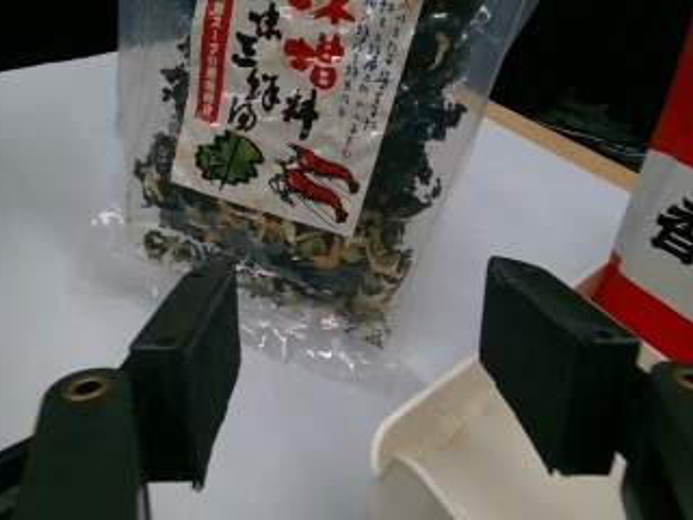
1. If I'm looking through this camera, how far away is the spot at [397, 391]? I need it in millimetres.
Around 254 mm.
2. How far is the spot at [581, 391] to the spot at [516, 118]? I need it in millimetres.
Around 503 mm.
3. What's the distance from my viewpoint to the spot at [182, 395]? I need it in millimetres.
Around 68 mm.
4. The spot at [516, 118] is how far from the camera? I need it in millimetres.
Around 520 mm.
5. Find the distance between the spot at [358, 300] and the camera. I need it in millimetres.
Around 275 mm.
6. the spot at [468, 35] or the spot at [581, 391] nearer to camera
The spot at [581, 391].
